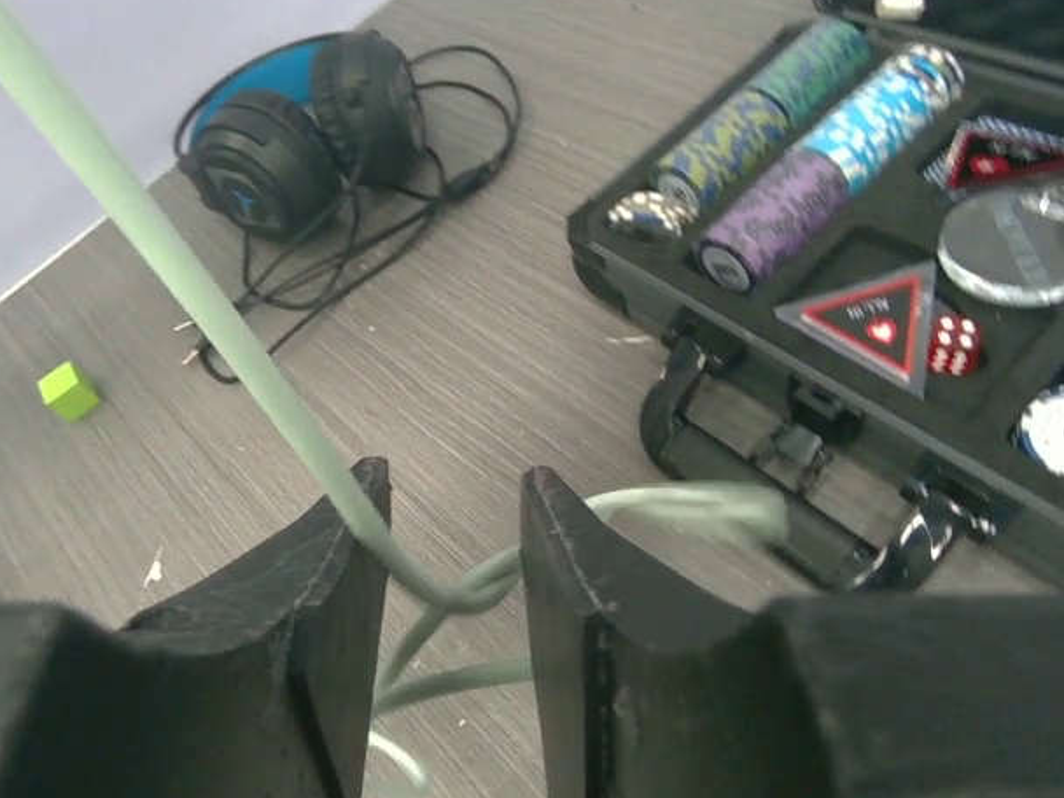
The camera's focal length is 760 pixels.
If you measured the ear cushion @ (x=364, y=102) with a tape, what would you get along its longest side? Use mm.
97 mm.
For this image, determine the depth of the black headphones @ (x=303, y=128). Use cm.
47.3 cm.
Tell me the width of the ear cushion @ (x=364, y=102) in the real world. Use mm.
67 mm.
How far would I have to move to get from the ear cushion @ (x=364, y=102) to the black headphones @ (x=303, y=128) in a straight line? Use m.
0.042 m.
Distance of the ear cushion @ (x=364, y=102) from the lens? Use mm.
473 mm.
